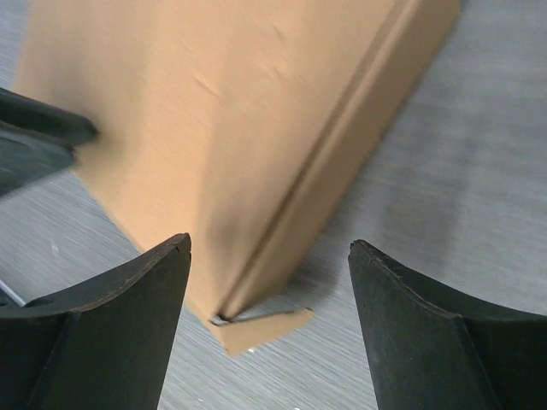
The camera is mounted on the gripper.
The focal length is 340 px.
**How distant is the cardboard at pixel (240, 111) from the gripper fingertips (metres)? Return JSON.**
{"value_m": 0.062}

